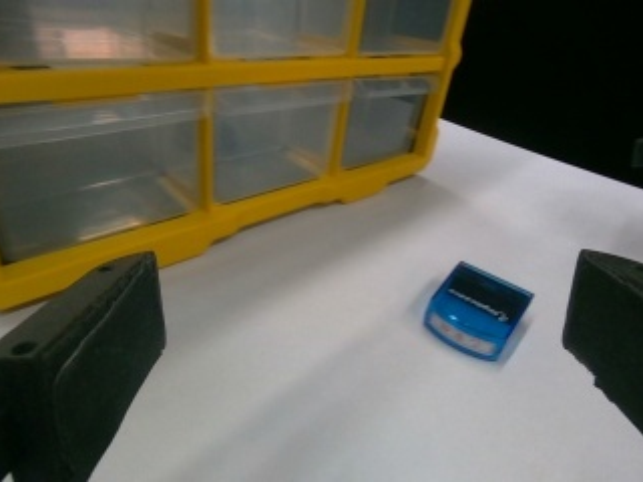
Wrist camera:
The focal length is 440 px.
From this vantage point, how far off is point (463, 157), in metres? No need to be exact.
Looks like 0.52 m.
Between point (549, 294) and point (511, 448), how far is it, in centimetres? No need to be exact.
I get 14 cm.
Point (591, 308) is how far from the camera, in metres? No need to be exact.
The depth is 0.08 m.
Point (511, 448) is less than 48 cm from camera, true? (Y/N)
Y.
